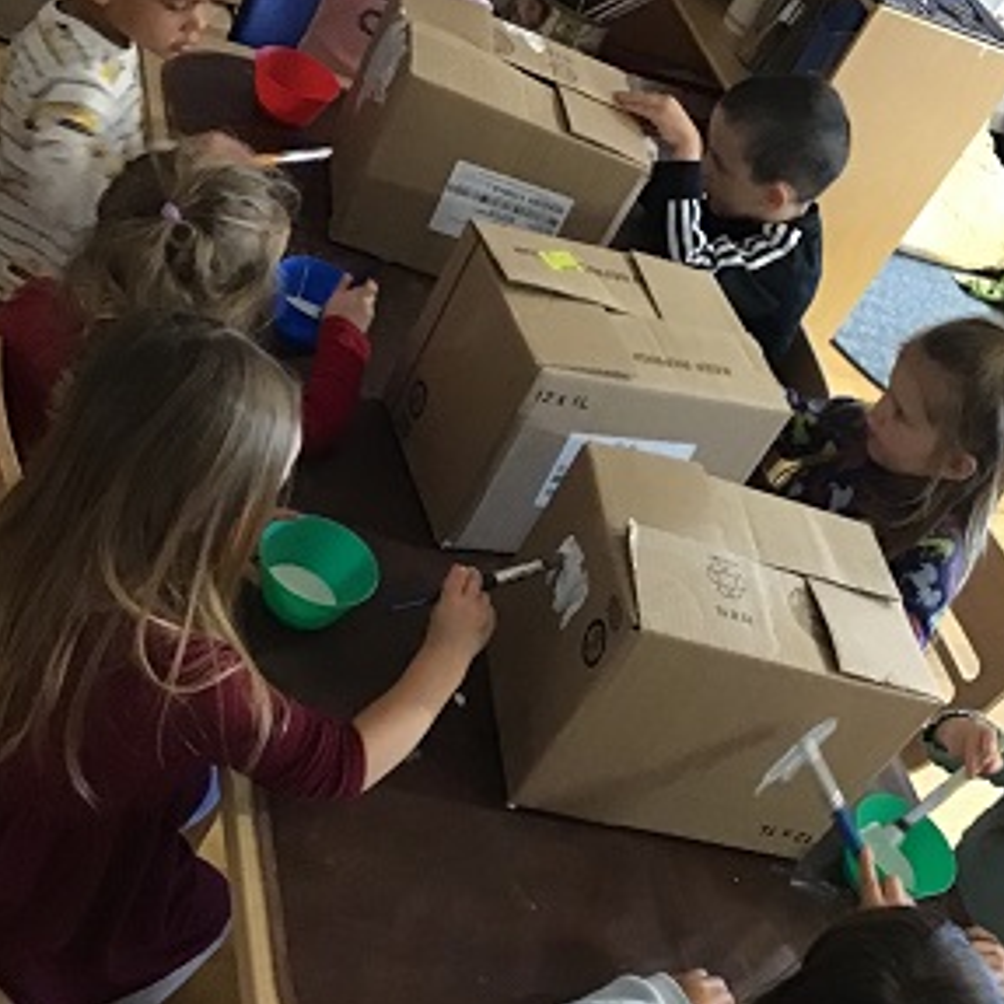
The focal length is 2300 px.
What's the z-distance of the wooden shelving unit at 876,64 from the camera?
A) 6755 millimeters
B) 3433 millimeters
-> B
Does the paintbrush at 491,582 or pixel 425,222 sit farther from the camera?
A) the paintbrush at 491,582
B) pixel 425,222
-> B
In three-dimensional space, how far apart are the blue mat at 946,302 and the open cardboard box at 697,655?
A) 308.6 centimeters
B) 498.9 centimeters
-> A
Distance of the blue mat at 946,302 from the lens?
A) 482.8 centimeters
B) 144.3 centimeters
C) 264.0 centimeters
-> A
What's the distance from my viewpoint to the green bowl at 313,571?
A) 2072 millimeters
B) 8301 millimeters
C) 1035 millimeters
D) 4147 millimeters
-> A
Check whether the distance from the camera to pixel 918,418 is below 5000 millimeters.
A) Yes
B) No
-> A
